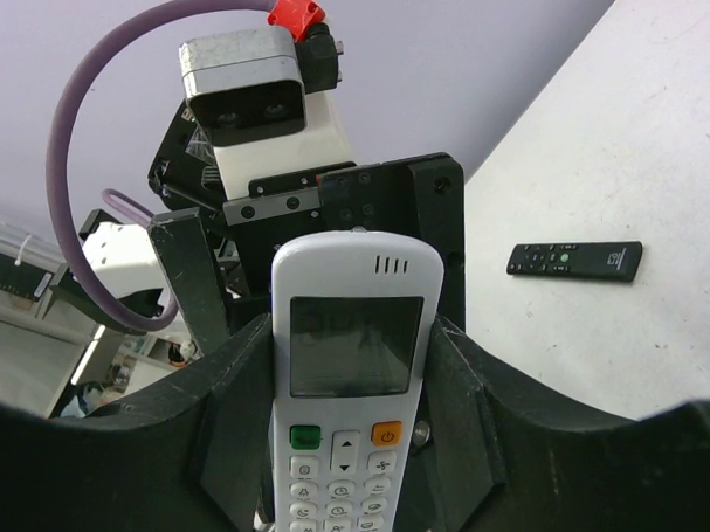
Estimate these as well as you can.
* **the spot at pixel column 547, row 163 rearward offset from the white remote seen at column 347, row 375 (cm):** 43.8
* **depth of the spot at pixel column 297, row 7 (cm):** 17.1
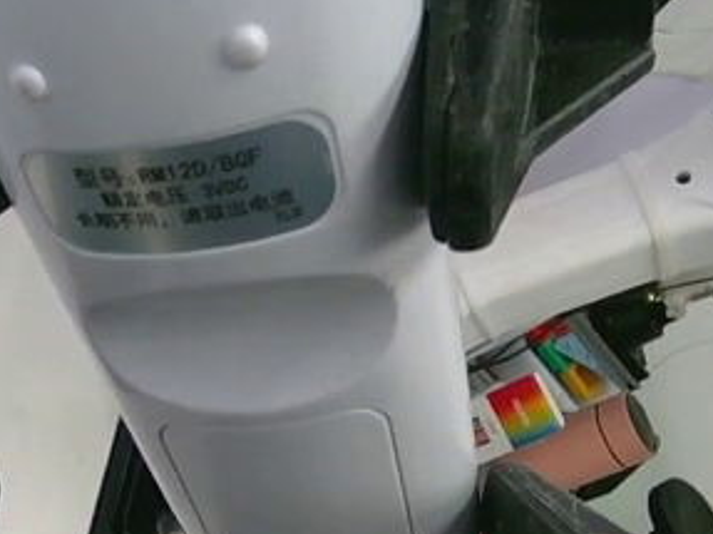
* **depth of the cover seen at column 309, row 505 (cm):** 11.6
